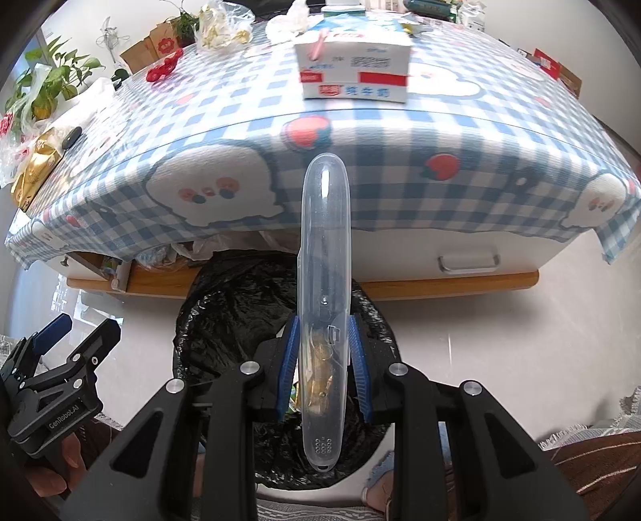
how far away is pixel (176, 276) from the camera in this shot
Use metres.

0.426 metres

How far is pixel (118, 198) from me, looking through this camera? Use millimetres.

143 millimetres

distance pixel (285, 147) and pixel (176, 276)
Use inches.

16.6 inches

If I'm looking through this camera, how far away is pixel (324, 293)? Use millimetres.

118 millimetres

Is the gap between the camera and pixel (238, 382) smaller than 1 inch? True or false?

false

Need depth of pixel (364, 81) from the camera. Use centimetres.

11.2 centimetres

